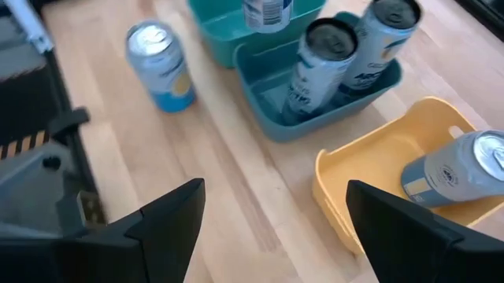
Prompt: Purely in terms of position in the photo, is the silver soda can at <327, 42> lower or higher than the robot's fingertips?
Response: higher

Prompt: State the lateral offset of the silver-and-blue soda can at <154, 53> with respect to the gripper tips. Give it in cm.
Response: left by 12.0 cm

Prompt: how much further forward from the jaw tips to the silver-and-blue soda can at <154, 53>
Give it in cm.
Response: approximately 20.4 cm

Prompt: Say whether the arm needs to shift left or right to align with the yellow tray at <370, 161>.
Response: right

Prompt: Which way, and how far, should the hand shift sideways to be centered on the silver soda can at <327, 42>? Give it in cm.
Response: right by 6.3 cm

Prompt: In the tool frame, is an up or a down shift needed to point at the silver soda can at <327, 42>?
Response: up

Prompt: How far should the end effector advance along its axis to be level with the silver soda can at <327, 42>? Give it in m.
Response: approximately 0.171 m

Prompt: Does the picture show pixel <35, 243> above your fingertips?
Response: no

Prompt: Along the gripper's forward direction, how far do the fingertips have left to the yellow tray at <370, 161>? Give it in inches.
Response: approximately 9.3 in

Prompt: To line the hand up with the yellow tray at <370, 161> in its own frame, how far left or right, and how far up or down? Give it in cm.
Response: right by 15.8 cm, down by 9.7 cm

